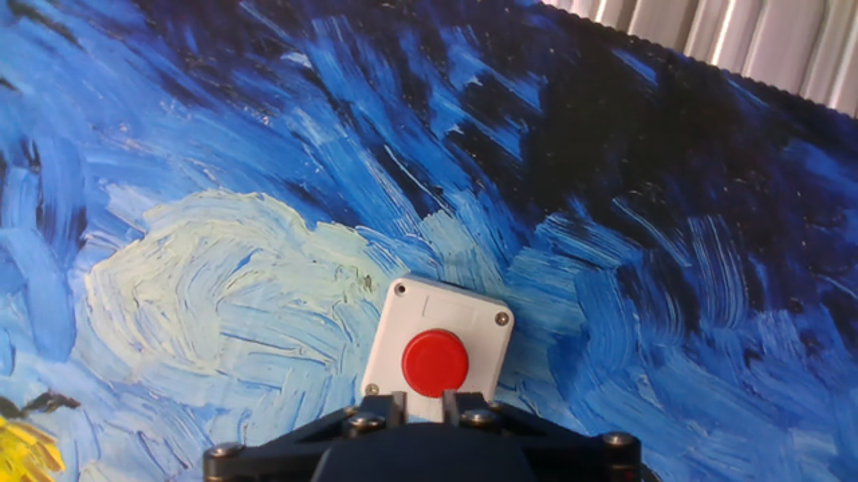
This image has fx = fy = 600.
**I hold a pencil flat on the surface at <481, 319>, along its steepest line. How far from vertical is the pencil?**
~89 degrees

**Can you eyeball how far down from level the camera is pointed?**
~88 degrees

